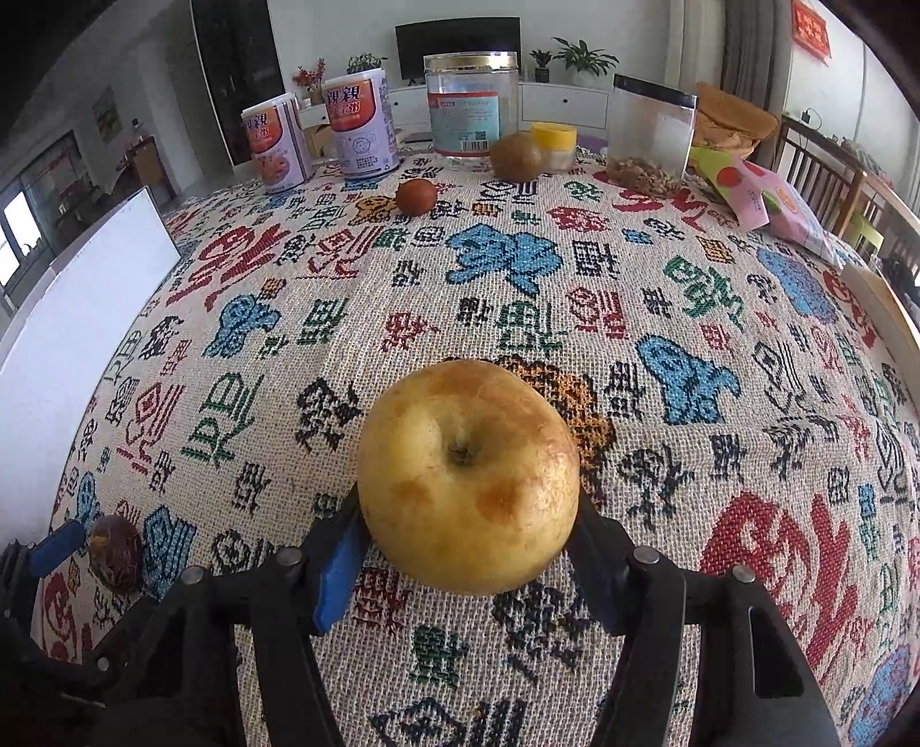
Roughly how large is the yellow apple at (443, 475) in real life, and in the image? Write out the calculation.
True size ≈ 5.5 cm
Opposite edges: (358, 474), (578, 479)
Apparent size = √((578 - 358)² + (479 - 474)²) = 220 px
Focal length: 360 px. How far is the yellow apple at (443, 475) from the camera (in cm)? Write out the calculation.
Depth = focal length · true size / apparent size = 360 · 5.5 / 220 = 9.0 cm
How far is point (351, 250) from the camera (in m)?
0.22
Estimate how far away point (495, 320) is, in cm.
17.2
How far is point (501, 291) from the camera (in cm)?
18.6
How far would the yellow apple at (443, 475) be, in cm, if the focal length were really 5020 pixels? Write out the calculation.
Depth = focal length · true size / apparent size = 5020 · 5.5 / 220 = 125.5 cm
